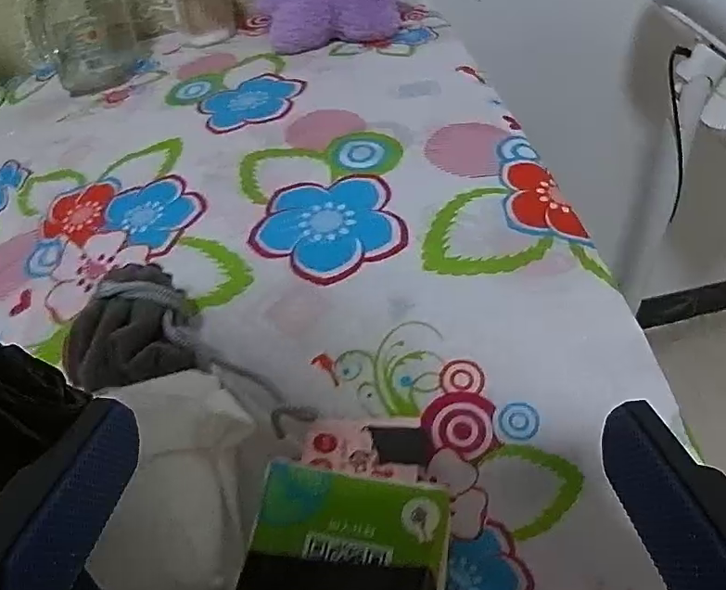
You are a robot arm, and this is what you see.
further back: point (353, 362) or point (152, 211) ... Point (152, 211).
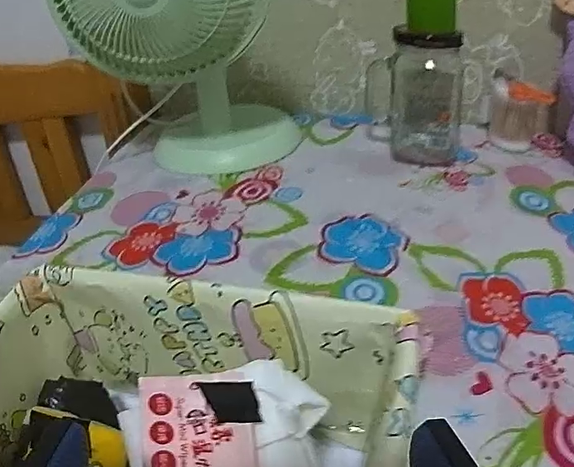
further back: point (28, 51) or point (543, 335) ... Point (28, 51).
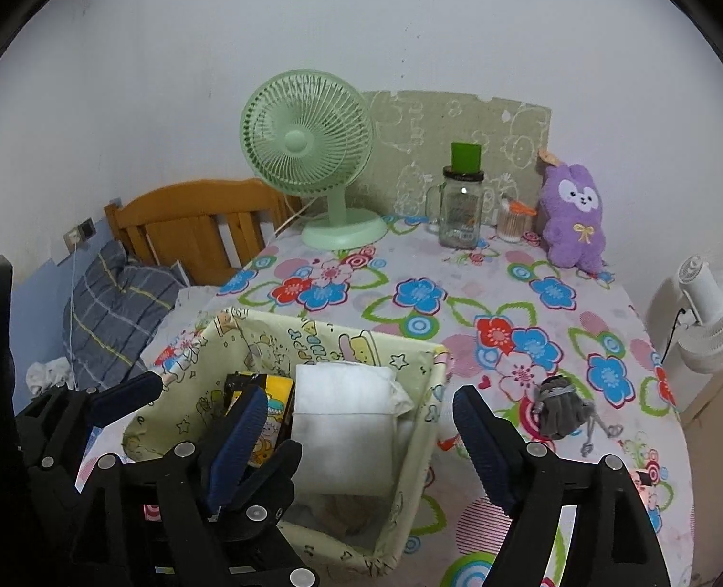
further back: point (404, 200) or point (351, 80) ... Point (404, 200).
